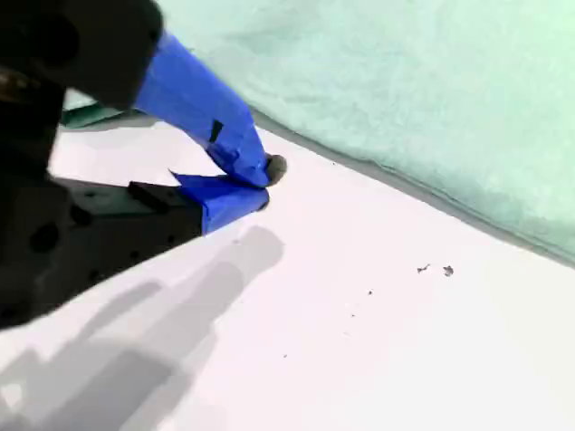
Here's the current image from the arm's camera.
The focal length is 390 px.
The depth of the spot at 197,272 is 14 centimeters.
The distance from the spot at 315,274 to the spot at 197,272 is 4 centimeters.
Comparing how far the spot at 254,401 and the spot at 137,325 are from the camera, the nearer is the spot at 254,401.
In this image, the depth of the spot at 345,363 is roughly 11 centimeters.
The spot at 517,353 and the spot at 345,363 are 4 centimeters apart.
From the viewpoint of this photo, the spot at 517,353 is 10 centimeters away.
